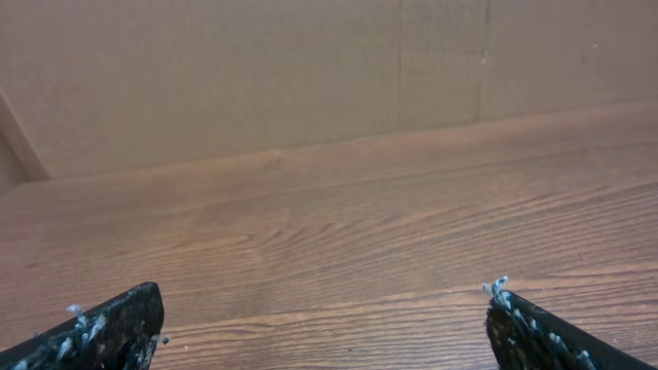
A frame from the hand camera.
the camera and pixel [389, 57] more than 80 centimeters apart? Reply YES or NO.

NO.

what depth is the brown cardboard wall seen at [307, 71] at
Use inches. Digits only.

21.9

